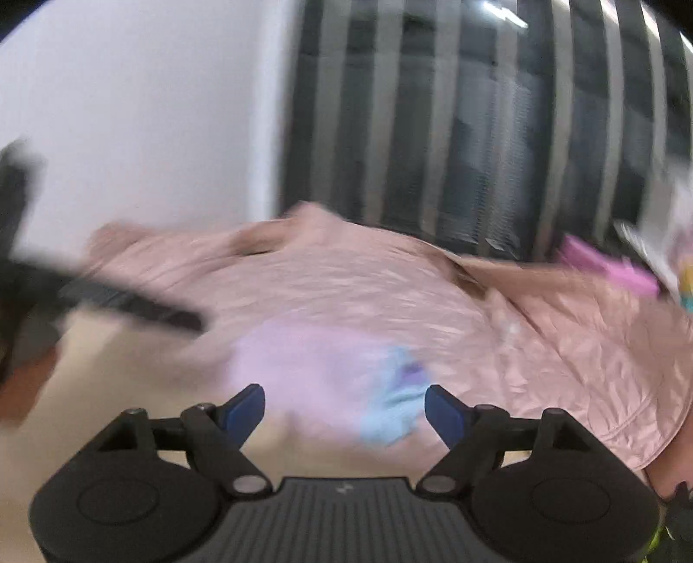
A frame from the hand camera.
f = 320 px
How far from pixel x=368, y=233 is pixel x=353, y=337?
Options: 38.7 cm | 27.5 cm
38.7 cm
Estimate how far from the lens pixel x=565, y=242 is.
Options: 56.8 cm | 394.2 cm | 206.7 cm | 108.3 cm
56.8 cm
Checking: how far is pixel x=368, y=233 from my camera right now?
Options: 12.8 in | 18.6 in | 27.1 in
27.1 in
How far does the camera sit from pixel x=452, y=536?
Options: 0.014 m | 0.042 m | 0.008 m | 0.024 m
0.042 m
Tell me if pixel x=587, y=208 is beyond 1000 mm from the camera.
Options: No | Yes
No
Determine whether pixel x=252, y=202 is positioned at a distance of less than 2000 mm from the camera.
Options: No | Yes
Yes
